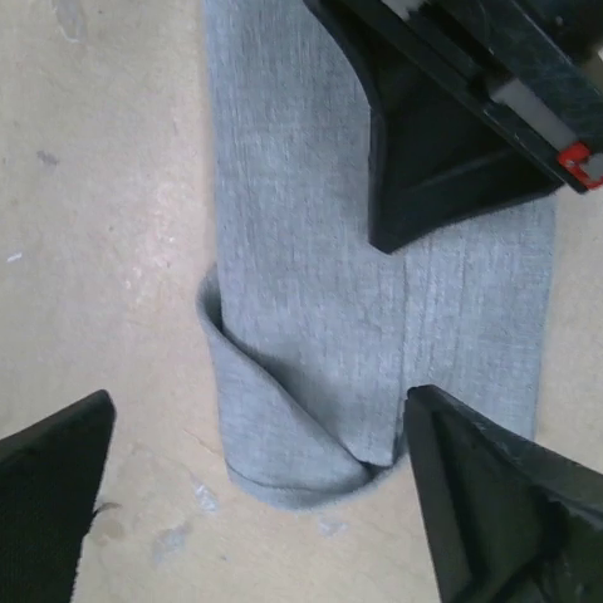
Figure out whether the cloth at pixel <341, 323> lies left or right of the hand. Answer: My answer: right.
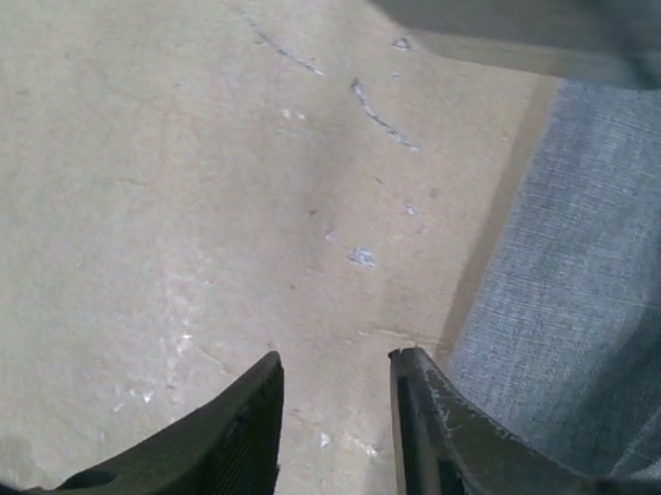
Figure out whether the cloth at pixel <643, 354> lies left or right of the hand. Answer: My answer: right.
